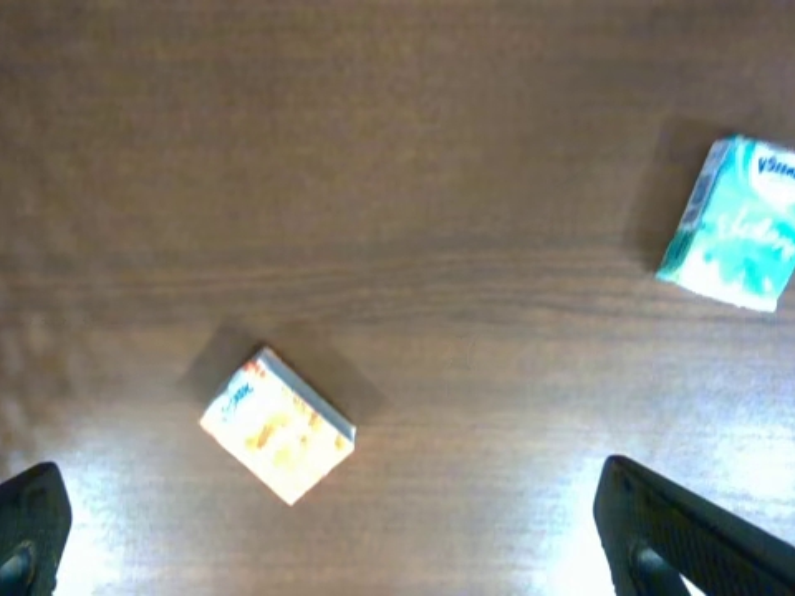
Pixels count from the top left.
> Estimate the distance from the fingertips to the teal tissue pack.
0.28 m
